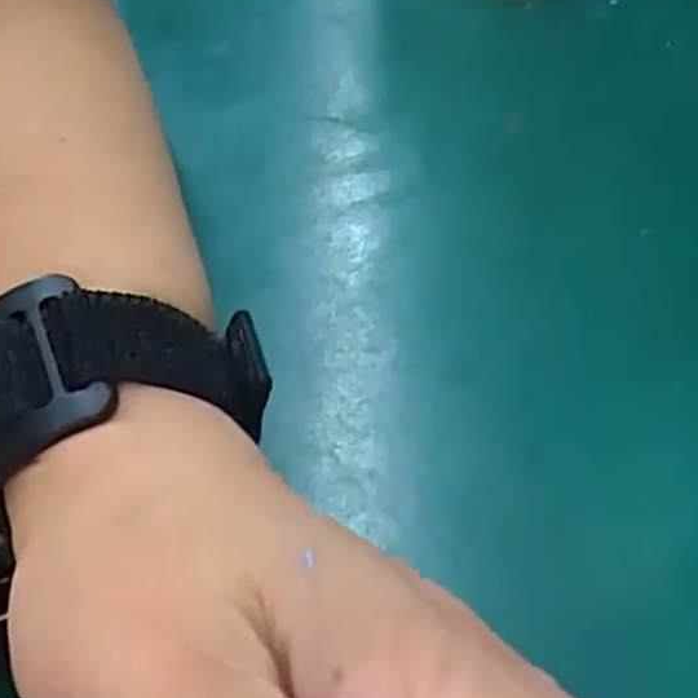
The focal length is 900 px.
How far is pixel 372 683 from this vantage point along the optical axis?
11.4cm

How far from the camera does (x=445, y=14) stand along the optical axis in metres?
0.332

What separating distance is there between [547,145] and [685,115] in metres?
0.047

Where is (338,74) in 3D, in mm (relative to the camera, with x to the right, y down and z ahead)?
(-4, -93, 308)

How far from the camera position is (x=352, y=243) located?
10.59 inches

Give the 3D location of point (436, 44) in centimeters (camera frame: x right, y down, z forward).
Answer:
(3.1, -10.7, 32.0)

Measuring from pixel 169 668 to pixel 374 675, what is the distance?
0.084ft

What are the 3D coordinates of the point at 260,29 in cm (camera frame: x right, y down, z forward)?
(-3.1, -11.3, 32.0)

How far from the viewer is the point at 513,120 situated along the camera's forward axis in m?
0.310

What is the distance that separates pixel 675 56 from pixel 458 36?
0.245ft

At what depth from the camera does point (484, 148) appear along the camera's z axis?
0.303 meters

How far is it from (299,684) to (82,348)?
2.99 inches

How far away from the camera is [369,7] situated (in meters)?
0.333

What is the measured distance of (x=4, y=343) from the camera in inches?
6.47

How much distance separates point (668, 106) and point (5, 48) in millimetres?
214

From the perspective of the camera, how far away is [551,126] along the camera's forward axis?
0.312 meters

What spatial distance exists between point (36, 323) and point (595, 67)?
23.1 centimetres

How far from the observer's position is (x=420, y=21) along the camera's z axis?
0.331 m
